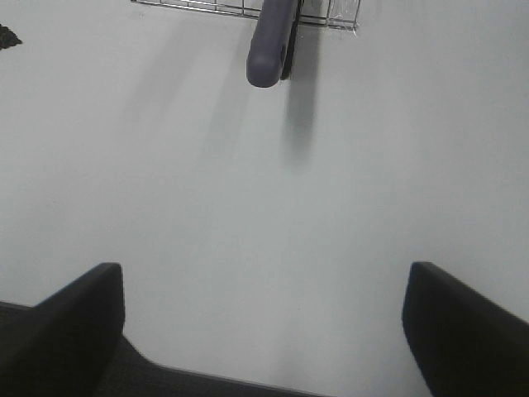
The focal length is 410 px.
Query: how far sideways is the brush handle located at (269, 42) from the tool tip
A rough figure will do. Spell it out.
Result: right eight millimetres
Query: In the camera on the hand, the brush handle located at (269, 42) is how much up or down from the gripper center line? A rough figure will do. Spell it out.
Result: up sixty millimetres
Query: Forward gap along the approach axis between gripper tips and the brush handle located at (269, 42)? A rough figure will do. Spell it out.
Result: two hundred twenty-nine millimetres
